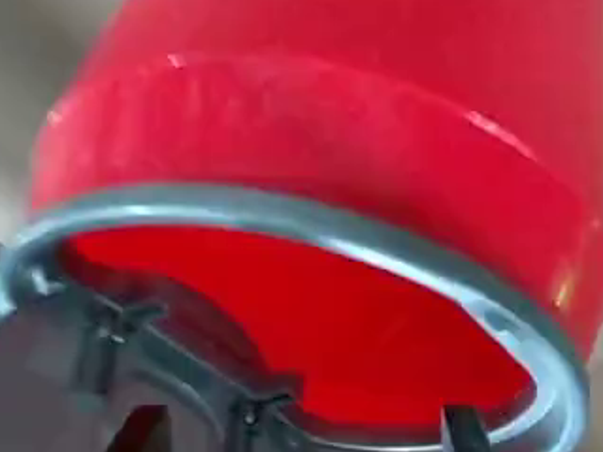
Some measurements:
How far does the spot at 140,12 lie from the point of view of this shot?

7 inches.

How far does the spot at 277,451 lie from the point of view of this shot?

10 inches.

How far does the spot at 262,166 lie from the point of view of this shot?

6 inches.

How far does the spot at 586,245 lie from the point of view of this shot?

7 inches.

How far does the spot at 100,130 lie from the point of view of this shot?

7 inches.

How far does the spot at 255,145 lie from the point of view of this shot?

6 inches.

